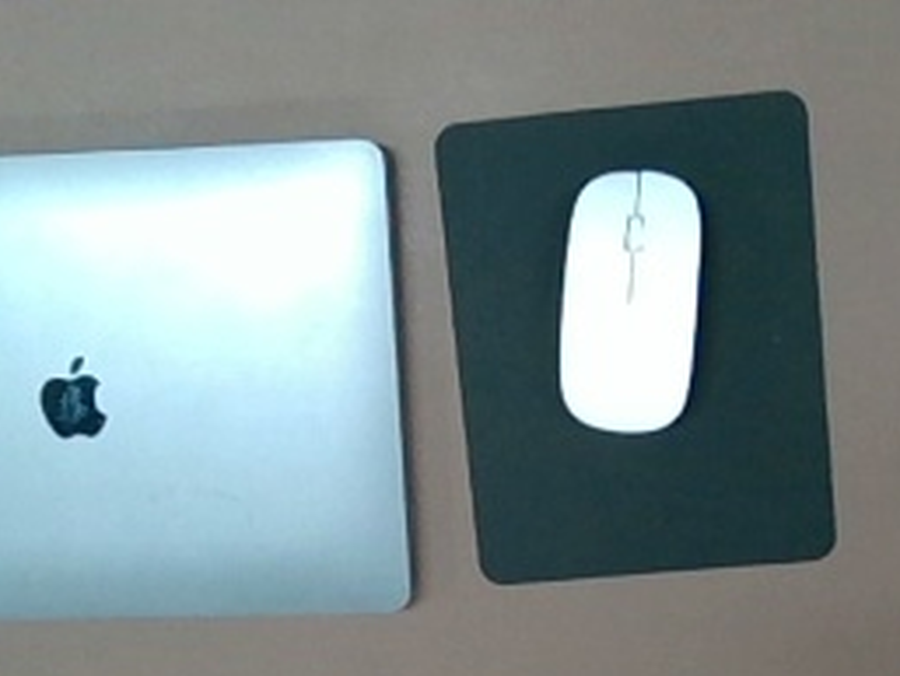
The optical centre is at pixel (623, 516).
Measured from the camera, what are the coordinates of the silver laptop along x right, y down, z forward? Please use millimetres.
(-257, -59, 621)
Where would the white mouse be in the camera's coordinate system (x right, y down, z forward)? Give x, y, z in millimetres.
(4, -118, 583)
